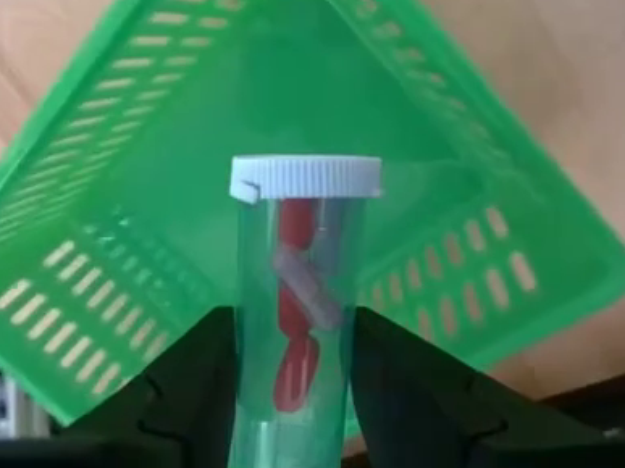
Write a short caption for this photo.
A gripper holds a clear tube with red and pale pieces inside, above a green basket.
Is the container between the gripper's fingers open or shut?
Shut
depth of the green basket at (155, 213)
18.3 centimeters
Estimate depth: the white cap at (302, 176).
8.7 centimeters
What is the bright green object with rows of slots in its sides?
A plastic basket
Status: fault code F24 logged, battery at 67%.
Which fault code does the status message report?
F24
